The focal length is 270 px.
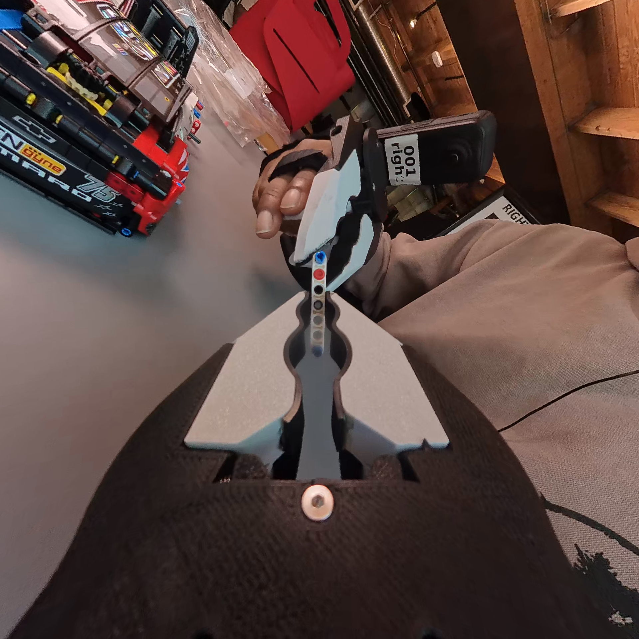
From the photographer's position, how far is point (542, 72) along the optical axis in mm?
3006

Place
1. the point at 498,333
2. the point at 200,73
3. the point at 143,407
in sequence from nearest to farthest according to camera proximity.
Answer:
the point at 143,407 → the point at 498,333 → the point at 200,73

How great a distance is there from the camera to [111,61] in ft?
0.505

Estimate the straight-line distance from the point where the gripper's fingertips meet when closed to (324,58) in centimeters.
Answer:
99.5

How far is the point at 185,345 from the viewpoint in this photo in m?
0.163

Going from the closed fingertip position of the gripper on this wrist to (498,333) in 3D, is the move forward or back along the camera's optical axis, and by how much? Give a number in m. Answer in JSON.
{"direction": "forward", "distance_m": 0.114}

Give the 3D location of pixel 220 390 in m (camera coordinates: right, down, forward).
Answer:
(-0.029, 0.021, 0.078)

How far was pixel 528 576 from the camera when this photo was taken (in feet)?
0.137

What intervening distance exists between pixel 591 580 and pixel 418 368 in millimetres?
199

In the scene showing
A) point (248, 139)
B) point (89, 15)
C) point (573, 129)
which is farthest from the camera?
point (573, 129)

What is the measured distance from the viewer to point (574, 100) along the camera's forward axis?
3200mm

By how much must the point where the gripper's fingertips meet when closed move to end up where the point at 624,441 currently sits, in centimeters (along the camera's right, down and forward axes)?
(20.4, 9.6, 2.6)

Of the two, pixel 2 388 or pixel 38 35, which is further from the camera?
pixel 38 35

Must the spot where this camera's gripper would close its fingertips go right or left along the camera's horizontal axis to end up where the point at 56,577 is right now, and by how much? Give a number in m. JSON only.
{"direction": "left", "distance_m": 0.044}

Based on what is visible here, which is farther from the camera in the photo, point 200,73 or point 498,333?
point 200,73

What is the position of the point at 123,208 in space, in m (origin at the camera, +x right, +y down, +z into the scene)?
(-0.115, -0.065, 0.157)

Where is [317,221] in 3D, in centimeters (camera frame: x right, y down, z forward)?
(-0.1, -5.4, 14.8)

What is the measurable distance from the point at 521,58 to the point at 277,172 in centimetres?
455.8

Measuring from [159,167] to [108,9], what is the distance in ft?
0.391

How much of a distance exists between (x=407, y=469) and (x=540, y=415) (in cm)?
22.1

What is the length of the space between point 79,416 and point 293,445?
0.394 ft

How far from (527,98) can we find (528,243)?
447.7 cm

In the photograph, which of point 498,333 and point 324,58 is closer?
point 498,333

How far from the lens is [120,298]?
5.81 inches

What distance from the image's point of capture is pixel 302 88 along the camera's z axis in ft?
2.699

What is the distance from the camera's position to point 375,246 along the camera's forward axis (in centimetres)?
23.2

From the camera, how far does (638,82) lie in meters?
2.681
